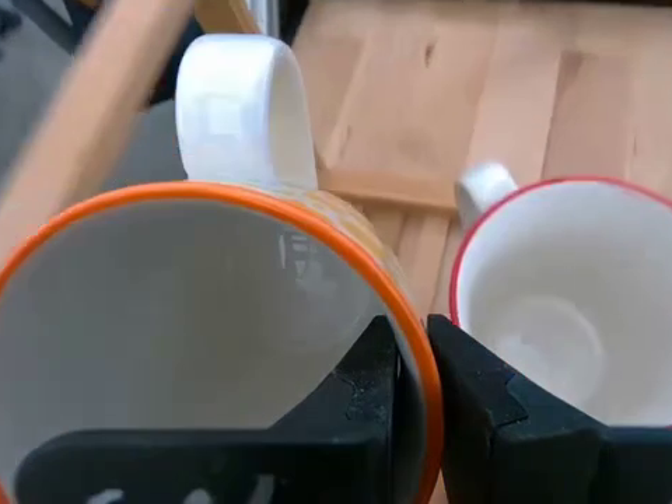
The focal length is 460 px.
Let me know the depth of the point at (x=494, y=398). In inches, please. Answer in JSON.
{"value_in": 2.6}
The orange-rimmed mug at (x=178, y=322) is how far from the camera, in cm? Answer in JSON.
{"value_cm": 12.8}
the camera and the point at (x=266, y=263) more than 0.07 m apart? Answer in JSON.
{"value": true}
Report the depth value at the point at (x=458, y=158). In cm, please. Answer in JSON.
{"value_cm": 28.4}
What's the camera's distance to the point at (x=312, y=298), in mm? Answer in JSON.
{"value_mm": 137}
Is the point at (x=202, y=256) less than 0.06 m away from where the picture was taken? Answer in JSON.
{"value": false}
